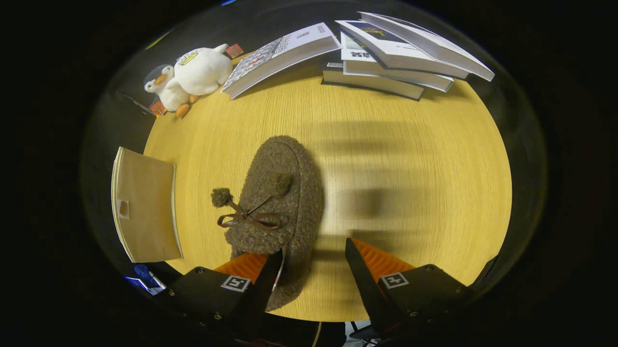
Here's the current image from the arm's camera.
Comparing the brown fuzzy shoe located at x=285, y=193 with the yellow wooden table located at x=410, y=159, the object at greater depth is the yellow wooden table.
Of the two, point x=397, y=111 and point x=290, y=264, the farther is point x=397, y=111.
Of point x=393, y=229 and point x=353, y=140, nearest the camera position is point x=393, y=229.
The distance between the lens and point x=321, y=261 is 176 mm.
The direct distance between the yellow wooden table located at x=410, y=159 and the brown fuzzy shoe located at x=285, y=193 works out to 163 mm.
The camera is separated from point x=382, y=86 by 184 mm.
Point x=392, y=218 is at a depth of 171 mm.
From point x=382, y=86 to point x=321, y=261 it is 297 mm.
